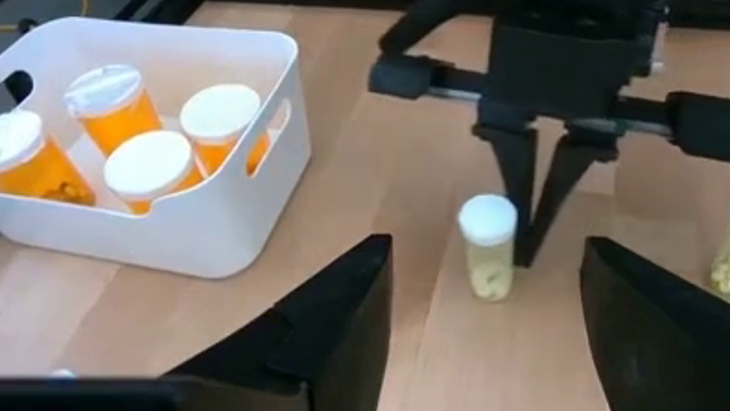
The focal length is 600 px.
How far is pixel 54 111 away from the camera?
42.6 centimetres

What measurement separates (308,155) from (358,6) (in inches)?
7.48

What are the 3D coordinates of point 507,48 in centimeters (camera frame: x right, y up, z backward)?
(5.6, 6.2, -22.7)

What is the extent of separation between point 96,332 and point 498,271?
0.220 metres

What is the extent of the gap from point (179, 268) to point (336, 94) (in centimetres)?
17.6

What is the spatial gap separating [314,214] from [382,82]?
11.7 centimetres

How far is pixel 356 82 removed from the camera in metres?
0.461

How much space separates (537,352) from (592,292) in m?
0.215

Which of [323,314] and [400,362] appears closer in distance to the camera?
[323,314]

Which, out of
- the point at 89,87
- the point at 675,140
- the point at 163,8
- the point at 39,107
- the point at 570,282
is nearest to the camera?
the point at 675,140

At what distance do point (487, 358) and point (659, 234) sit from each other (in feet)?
0.408

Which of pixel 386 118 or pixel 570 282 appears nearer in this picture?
pixel 570 282

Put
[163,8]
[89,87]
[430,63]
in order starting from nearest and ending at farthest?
[430,63], [89,87], [163,8]

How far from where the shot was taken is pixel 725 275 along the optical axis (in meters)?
0.293

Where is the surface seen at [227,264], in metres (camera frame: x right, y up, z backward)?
(-0.076, -0.032, -0.348)

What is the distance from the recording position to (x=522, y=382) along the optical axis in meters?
0.287

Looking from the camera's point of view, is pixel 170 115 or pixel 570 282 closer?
pixel 570 282

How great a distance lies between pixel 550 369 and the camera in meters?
0.288

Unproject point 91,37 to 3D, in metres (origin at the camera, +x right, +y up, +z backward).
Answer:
(-0.182, 0.113, -0.415)

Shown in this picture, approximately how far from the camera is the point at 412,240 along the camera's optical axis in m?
0.354

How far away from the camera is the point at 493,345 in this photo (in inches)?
11.89

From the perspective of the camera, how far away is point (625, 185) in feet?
1.158

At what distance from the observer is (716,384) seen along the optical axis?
0.060 metres
